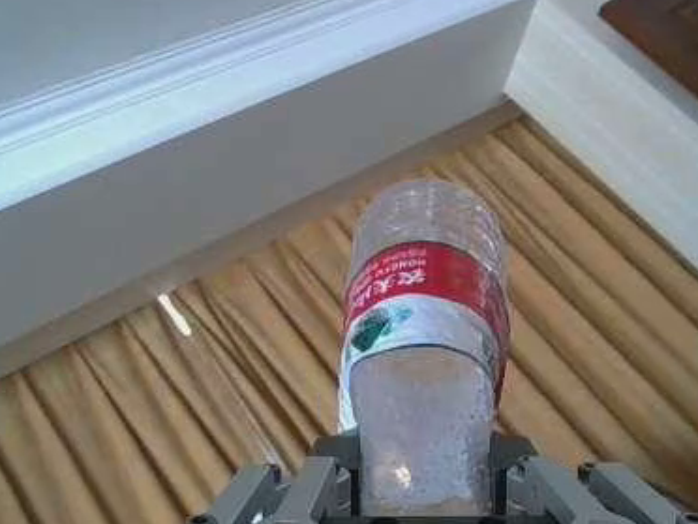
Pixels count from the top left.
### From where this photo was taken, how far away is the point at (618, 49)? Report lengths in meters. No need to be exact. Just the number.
2.22

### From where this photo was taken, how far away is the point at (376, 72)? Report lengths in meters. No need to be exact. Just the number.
2.17

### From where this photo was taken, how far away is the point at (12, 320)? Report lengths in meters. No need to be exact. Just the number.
2.02

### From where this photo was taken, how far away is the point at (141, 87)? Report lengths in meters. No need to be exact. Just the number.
1.90

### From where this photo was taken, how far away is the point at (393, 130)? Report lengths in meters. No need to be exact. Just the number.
2.50

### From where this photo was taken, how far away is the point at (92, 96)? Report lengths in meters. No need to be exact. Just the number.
1.85

